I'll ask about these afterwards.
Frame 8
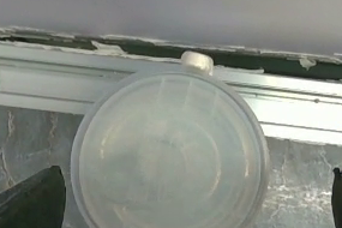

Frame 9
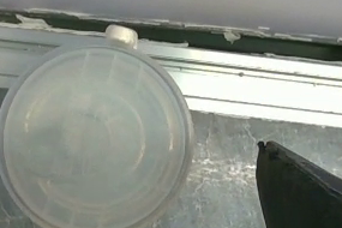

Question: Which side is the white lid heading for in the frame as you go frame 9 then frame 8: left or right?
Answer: right

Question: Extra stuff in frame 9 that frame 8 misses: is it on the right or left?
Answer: right

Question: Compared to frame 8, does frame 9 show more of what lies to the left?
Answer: no

